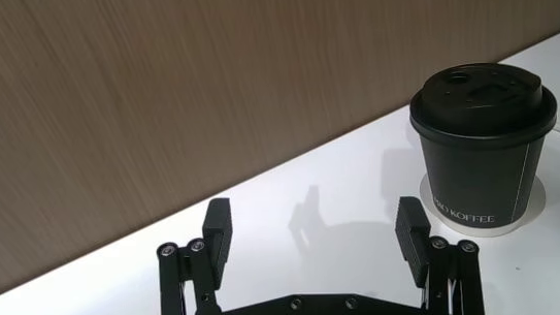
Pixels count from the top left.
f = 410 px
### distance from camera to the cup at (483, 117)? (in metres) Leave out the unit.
0.225

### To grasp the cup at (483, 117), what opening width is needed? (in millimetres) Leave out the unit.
80

